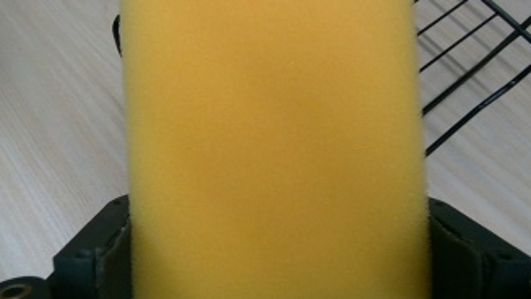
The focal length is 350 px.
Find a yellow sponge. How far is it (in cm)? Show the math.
Position in the image: (278, 177)
Opposite edges: (129, 160), (421, 146)
Size in pixels = √((421 − 129)² + (160 − 146)²) = 292 px
Actual size ≈ 6.7 cm
Depth = focal length × actual size / size in pixels = 350 × 6.7 / 292 = 8.0 cm
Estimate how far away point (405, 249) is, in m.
0.079
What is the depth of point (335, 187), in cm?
7.9
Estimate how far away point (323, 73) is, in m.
0.079
